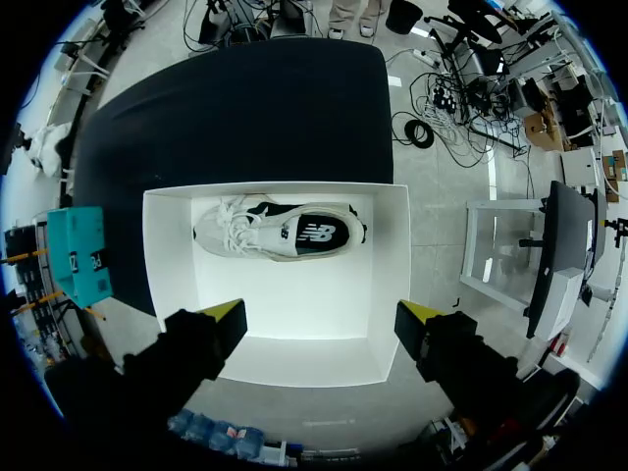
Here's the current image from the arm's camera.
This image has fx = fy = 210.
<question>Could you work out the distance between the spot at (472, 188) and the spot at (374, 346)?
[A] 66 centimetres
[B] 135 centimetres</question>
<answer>[B]</answer>
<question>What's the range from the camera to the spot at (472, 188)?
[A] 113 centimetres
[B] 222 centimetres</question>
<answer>[A]</answer>
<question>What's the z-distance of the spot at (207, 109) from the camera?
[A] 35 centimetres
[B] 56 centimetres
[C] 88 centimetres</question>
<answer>[A]</answer>
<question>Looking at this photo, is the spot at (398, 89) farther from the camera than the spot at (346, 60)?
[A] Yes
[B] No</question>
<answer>[A]</answer>
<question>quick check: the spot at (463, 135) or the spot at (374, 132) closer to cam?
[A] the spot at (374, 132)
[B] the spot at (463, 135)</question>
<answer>[A]</answer>
